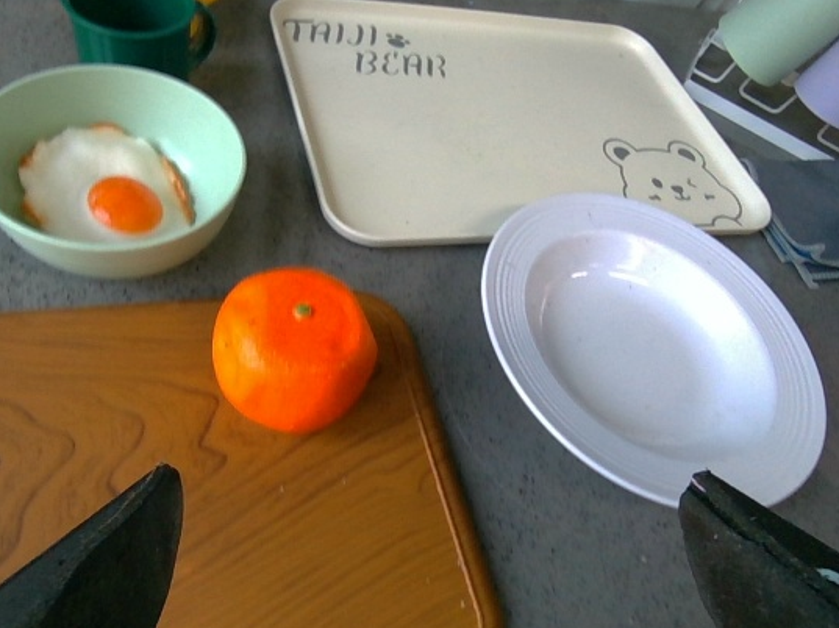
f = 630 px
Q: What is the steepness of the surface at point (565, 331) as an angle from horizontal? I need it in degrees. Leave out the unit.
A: 6
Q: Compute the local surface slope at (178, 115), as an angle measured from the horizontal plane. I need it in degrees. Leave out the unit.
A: 69
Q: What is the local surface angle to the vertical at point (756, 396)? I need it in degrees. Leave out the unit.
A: 53
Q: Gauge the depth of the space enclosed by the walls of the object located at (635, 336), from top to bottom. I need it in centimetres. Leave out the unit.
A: 3
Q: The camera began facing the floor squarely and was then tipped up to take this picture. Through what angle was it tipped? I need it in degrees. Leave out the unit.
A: 41
